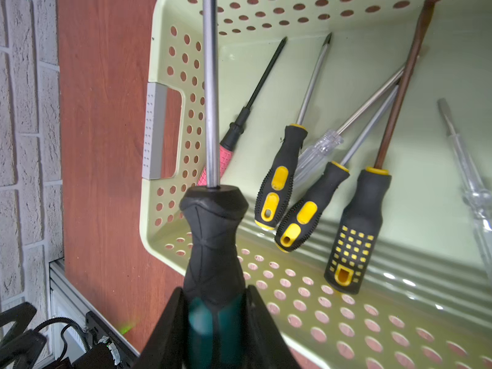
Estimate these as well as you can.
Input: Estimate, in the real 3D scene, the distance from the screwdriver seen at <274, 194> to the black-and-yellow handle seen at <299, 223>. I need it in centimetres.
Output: Best guess: 3.1 centimetres.
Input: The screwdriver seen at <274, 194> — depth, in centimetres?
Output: It's about 17.8 centimetres away.
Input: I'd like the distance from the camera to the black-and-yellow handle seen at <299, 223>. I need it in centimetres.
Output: Its depth is about 17.4 centimetres.
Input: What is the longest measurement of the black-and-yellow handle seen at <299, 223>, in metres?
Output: Around 0.082 metres, longest side.
